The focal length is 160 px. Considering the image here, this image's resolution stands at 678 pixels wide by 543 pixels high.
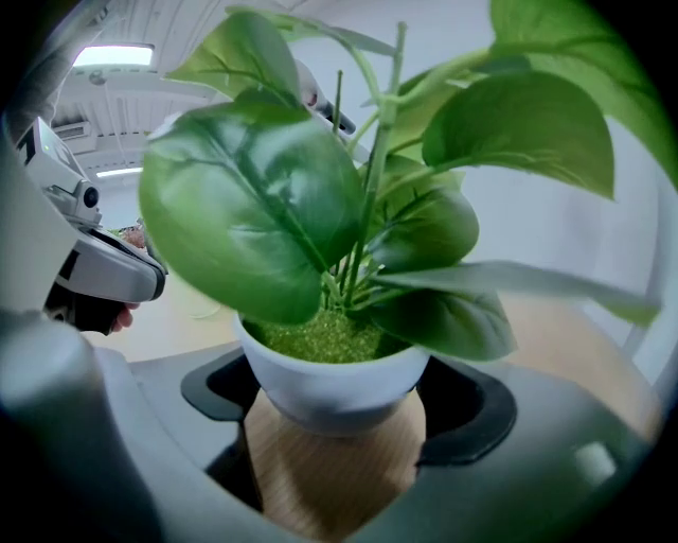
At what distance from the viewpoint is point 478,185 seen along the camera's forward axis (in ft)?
1.16

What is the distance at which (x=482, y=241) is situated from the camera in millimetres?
385

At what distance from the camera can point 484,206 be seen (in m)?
0.36

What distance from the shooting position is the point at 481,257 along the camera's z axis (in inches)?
15.53

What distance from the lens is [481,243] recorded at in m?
0.39

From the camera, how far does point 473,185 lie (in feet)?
1.19
